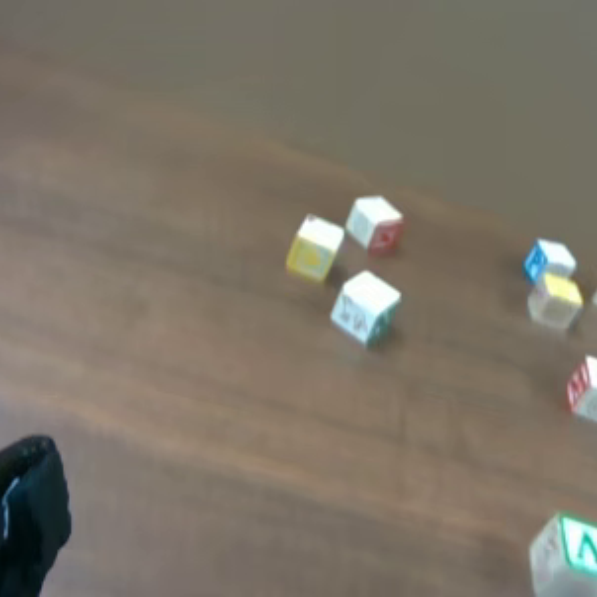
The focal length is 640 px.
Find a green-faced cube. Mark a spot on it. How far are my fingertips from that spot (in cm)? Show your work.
Where the fingertips would meet: at (376, 469), depth: about 9.5 cm
Green-faced cube: at (368, 299), depth: about 41.0 cm
Ahead = object depth - fingertip depth = 41.0 - 9.5 = 31.5 cm
Right of the fingertips: about -0.8 cm
Down from the fingertips: about 0.3 cm
Total distance = sqrt(ahead^2 + right^2 + down^2) = sqrt(31.5^2 + (-0.8)^2 + 0.3^2) = 31.5 cm
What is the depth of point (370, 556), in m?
0.292
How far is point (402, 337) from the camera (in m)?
0.436
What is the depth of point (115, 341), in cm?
34.3
